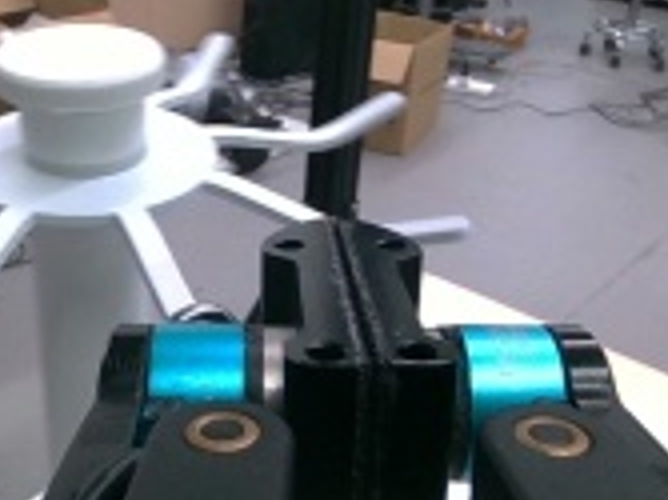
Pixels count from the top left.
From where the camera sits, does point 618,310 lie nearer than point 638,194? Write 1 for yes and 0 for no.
1
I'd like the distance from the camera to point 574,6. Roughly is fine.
4.9 meters
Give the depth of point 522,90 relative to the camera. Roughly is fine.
3.6 meters
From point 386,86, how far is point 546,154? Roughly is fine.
0.7 meters
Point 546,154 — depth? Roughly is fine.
3.1 meters
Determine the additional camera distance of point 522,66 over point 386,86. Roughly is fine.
1.2 meters
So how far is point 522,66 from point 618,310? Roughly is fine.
2.0 meters
